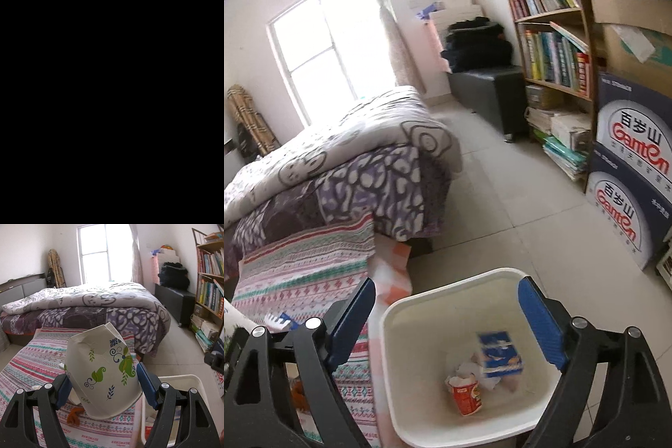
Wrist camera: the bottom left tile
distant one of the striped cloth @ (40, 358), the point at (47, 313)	The point at (47, 313)
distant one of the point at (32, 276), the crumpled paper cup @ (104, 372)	The point at (32, 276)
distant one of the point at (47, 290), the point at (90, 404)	The point at (47, 290)
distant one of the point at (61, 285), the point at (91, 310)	The point at (61, 285)
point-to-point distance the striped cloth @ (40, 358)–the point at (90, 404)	42.2 cm
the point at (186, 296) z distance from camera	85.3 cm
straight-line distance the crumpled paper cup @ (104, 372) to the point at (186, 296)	119.3 cm
